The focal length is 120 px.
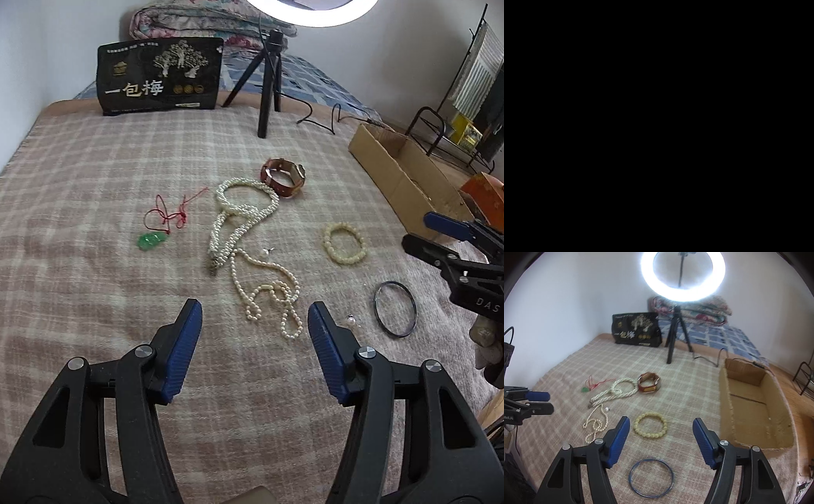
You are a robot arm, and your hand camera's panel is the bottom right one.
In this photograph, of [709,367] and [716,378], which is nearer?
[716,378]

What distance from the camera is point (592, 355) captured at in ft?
1.445

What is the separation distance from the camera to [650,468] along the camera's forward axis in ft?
0.519

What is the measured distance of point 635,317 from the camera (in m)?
0.436

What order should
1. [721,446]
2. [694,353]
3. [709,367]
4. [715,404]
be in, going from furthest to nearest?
[694,353]
[709,367]
[715,404]
[721,446]

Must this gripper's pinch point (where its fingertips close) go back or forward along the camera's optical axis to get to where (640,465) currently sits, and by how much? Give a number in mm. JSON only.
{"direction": "forward", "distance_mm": 33}

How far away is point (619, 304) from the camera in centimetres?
65.9

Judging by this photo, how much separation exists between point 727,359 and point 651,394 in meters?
0.235

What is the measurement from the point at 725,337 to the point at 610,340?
2.514 ft

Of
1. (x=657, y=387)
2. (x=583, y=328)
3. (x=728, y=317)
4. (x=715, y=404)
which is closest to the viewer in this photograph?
(x=715, y=404)

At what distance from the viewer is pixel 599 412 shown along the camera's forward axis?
23.7 cm

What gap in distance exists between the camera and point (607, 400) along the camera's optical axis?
0.265 metres

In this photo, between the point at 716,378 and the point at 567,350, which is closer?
the point at 716,378

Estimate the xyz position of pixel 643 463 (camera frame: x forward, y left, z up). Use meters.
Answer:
(0.164, 0.027, -0.125)

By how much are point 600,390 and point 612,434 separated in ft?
0.789

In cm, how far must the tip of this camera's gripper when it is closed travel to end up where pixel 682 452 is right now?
9.6

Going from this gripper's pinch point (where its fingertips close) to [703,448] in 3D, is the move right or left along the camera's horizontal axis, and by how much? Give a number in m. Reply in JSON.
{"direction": "right", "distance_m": 0.033}

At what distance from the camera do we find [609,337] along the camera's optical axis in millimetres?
596

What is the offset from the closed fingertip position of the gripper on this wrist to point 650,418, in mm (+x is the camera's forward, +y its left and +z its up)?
(100, 21, -27)

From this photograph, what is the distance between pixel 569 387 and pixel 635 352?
27.9 cm

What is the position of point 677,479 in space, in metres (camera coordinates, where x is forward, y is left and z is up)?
(0.141, -0.027, -0.144)

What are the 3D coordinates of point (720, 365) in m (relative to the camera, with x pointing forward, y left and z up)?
(0.384, -0.217, 0.075)

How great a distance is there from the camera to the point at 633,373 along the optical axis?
1.127 feet

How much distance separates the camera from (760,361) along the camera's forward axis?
484mm

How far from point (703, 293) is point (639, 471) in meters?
0.444

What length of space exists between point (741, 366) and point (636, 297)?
0.957 meters
